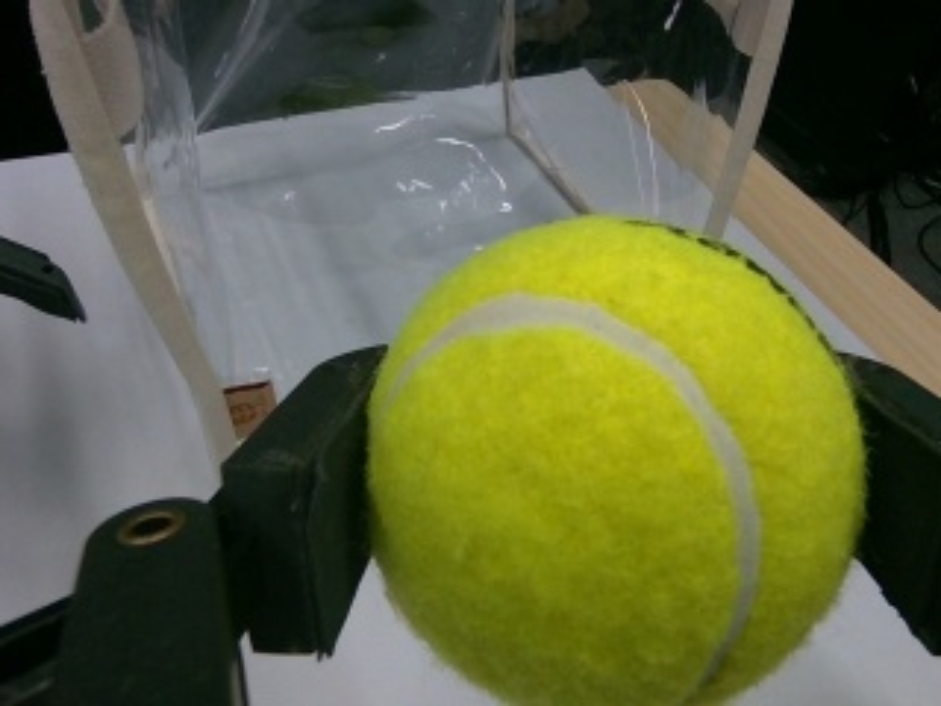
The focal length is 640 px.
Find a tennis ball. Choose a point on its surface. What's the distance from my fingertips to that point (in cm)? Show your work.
Where the fingertips would meet: pixel (596, 389), depth ≈ 11.2 cm
Tennis ball: pixel (619, 442), depth ≈ 6.3 cm
Forward = object depth - fingertip depth = 6.3 - 11.2 = -4.9 cm
Right of the fingertips ≈ -0.2 cm
Down from the fingertips ≈ 0.2 cm
Total distance = √(forward² + right² + down²) = √((-4.9)² + (-0.2)² + 0.2²) = 4.9 cm
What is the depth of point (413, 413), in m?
0.072
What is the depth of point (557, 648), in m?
0.066
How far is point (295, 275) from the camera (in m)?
0.353
